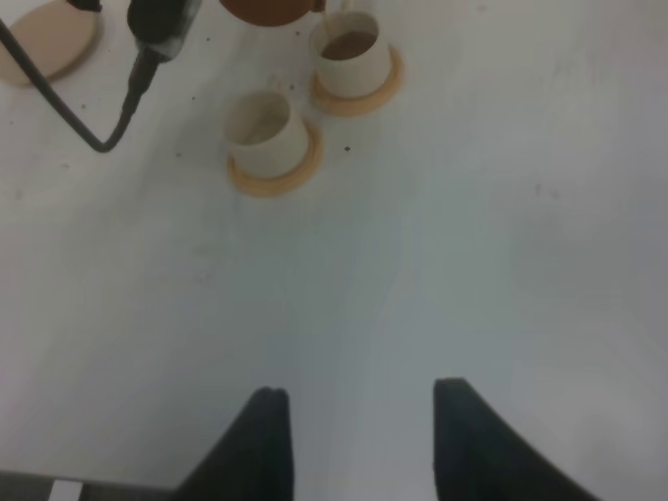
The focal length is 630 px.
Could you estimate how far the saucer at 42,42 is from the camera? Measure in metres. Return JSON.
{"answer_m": 0.632}

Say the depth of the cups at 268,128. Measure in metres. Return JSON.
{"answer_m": 0.460}

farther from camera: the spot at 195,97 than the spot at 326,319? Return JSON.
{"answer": true}

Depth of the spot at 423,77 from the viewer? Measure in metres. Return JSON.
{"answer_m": 0.479}

